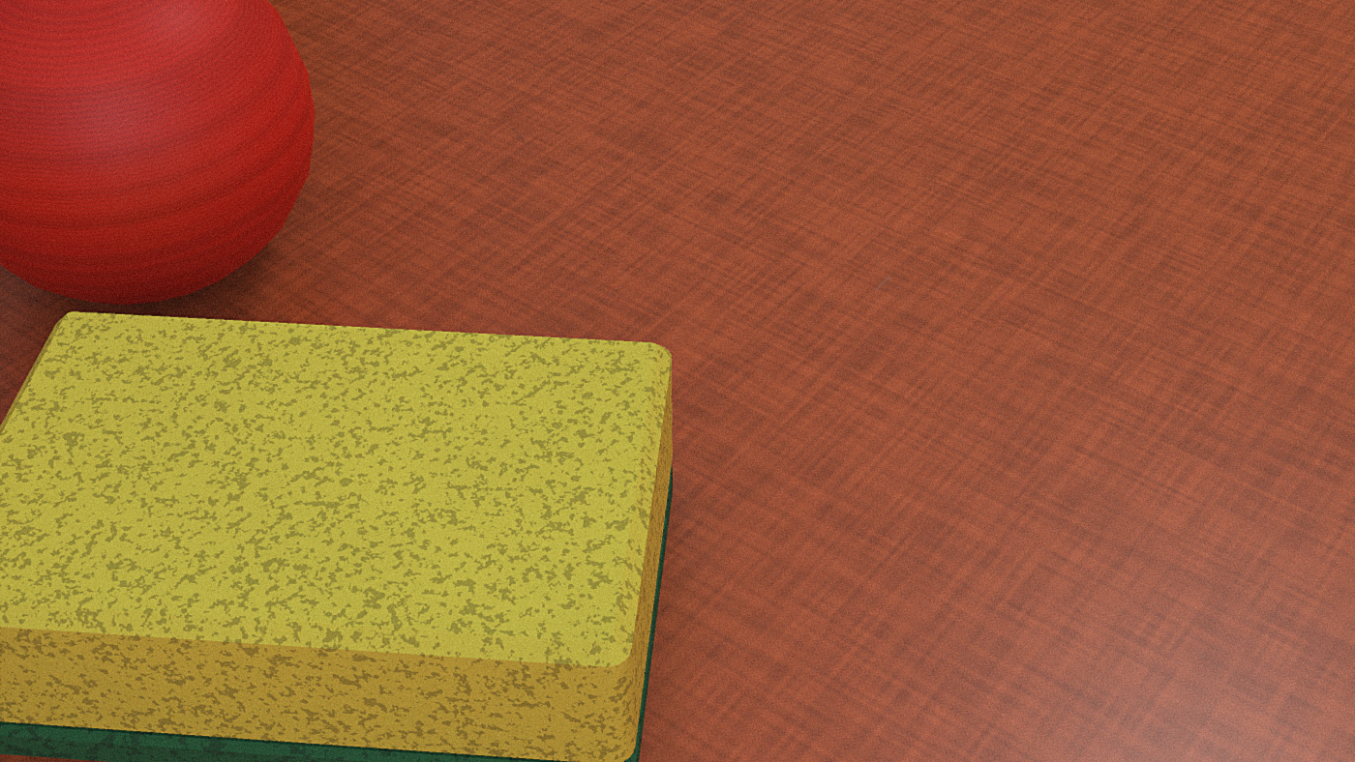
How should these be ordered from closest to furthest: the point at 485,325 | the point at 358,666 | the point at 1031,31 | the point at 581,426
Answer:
the point at 358,666
the point at 581,426
the point at 485,325
the point at 1031,31

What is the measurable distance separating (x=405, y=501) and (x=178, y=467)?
1.18 inches

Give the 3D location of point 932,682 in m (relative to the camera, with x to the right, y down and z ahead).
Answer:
(0.034, 0.040, 0.230)

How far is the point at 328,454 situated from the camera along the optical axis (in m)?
0.221

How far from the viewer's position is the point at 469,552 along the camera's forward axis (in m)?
0.209

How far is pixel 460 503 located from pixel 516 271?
0.087 meters

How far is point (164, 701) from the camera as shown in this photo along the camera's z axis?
21.0cm

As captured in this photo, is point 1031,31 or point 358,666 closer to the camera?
point 358,666

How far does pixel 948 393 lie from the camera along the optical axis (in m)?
0.272

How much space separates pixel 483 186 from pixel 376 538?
11.6 centimetres

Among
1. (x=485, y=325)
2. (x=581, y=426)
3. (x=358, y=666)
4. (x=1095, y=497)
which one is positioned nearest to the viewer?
(x=358, y=666)

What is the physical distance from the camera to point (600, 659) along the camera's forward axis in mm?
198

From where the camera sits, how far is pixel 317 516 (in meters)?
0.213

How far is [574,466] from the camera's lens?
0.219 m

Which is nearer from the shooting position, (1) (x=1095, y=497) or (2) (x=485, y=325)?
(1) (x=1095, y=497)

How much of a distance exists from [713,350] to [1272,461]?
0.087m

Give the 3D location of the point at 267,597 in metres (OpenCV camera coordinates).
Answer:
(-0.048, 0.025, 0.204)

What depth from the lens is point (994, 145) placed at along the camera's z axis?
32.1 centimetres

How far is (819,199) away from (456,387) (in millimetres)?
101

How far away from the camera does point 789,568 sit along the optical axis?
24.5cm

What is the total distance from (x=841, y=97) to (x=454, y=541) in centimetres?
15.5

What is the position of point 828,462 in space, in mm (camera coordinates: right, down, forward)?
(23, 12, 260)

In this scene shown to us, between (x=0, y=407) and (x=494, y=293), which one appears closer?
(x=0, y=407)
